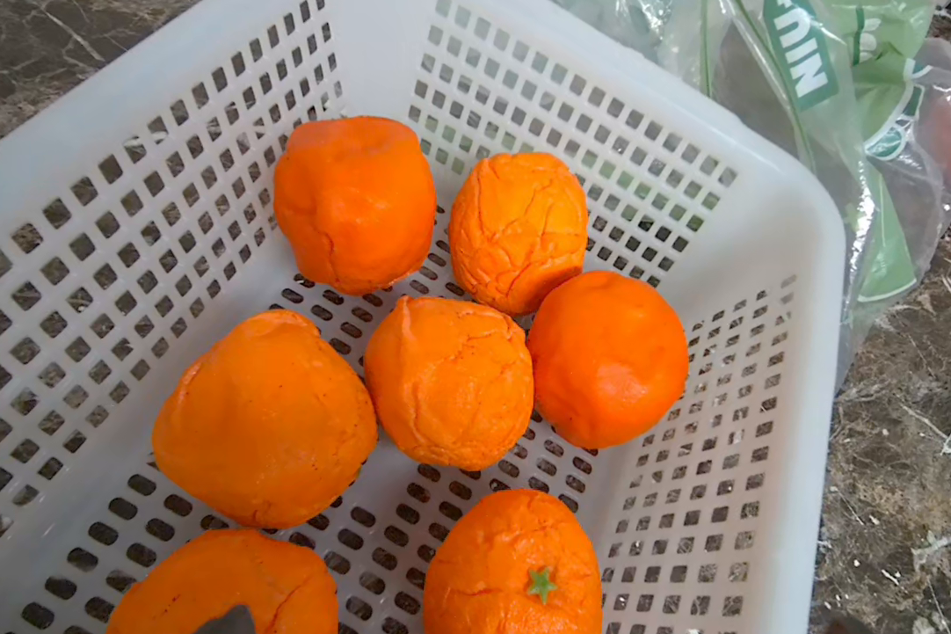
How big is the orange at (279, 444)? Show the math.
True span ≈ 6.2 cm
Edges: (201, 357), (331, 501)
Span in the image = sqrt((331 - 201)^2 + (501 - 357)^2) = 194 px
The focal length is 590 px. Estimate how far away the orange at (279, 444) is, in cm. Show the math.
Distance from the camera = focal length * true span / span in the image = 590 * 6.2 / 194 = 18.9 cm
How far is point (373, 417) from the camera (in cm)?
22.1
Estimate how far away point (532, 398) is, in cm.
23.8
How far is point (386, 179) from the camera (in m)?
0.241
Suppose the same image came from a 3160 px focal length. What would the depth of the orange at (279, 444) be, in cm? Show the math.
Distance from the camera = focal length * true span / span in the image = 3160 * 6.2 / 194 = 101.0 cm
